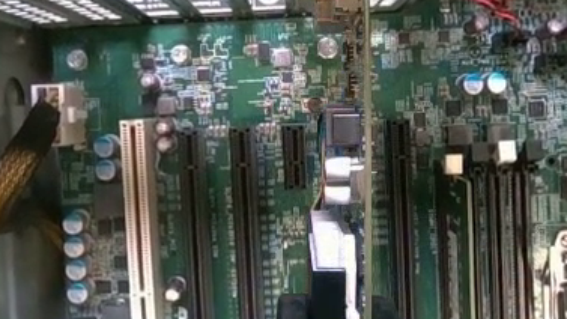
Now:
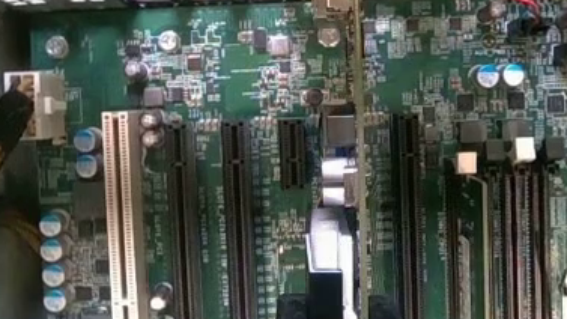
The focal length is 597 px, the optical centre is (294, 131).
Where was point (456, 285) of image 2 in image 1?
[446, 276]
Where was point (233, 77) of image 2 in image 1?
[240, 87]
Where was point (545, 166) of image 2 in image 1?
[525, 166]
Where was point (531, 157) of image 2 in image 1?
[513, 158]
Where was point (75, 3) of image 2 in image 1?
[95, 21]
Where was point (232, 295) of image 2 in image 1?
[240, 288]
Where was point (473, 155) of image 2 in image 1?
[459, 157]
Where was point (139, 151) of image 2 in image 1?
[153, 155]
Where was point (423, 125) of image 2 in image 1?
[414, 130]
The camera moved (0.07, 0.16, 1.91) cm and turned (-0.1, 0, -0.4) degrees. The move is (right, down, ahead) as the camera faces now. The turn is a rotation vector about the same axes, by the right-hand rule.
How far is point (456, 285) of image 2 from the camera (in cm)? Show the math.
Match in image 1: (446, 276)
Lens distortion: small
Without the rotation = (446, 276) rotated by (0.1, 0, 0.4) degrees = (445, 276)
Disparity in x = 445 - 456 = -11 px
Pixels from centre = 445 - 294 = 151 px
Depth = (focal length × move right - pixels from centre × move ahead) / disparity = (597 × 0.07 - 151 × 1.91) / (-11) = (41.79 - 288.41) / (-11) = -246.62 / (-11) = 22.4 cm
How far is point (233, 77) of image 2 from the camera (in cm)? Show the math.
Match in image 1: (240, 87)
Lens distortion: small
Without the rotation = (240, 87) rotated by (0.1, 0, 0.4) degrees = (240, 86)
Disparity in y = 86 - 77 = 9 px, too small to triangulate
Depth by eye ≈ 21.7 cm
